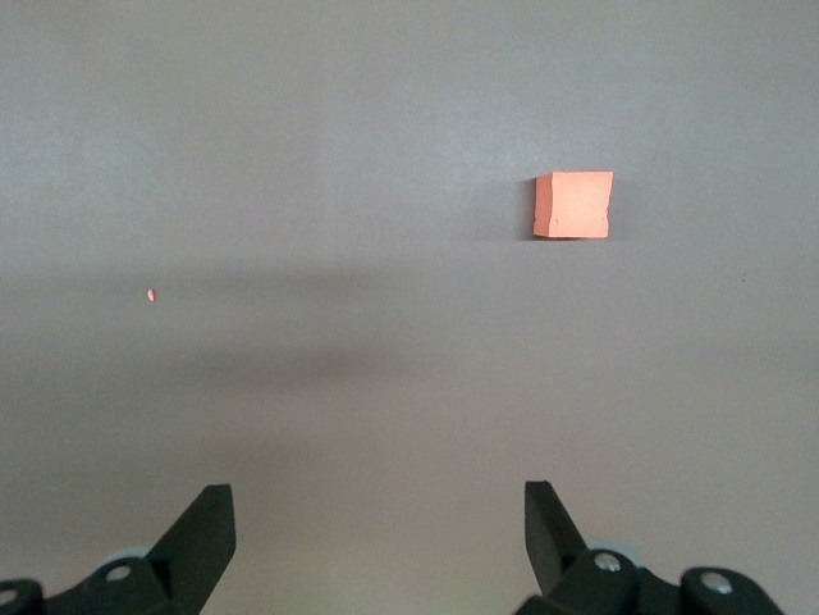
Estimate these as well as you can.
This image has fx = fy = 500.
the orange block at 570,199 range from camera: 486 mm
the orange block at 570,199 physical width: 70 mm
